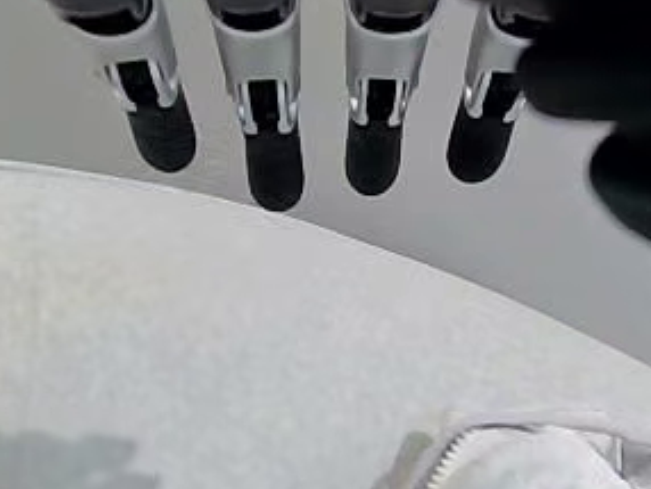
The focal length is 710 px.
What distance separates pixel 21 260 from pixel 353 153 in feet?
0.345

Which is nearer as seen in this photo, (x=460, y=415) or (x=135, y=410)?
(x=135, y=410)

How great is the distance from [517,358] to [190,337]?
5.74 inches

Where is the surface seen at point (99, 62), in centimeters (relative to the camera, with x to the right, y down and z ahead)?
(-4.4, -3.5, 13.9)

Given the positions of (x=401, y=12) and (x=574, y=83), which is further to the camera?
(x=401, y=12)

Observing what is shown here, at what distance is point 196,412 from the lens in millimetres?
221

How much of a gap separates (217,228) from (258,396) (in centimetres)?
6.1

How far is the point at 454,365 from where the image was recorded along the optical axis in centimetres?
28.3

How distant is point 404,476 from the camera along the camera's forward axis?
24.6 centimetres

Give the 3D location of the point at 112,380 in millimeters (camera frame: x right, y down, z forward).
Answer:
(-64, 41, 210)

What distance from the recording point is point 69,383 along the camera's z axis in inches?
8.01

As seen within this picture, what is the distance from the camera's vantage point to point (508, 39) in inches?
5.36

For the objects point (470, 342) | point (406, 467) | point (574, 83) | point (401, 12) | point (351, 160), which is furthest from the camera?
point (470, 342)

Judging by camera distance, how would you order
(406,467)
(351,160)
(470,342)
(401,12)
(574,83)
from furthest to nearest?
(470,342)
(406,467)
(351,160)
(401,12)
(574,83)

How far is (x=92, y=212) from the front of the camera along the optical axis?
0.746 ft

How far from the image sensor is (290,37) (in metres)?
0.139

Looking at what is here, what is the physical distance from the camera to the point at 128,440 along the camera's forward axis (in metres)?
0.207

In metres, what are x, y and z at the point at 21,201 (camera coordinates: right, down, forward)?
(-0.092, -0.013, 0.216)

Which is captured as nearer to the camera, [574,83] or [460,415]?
[574,83]

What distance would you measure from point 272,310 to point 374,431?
0.056m

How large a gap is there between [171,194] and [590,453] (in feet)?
0.532

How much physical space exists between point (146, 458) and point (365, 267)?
11.8 centimetres

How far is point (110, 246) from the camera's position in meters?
0.225
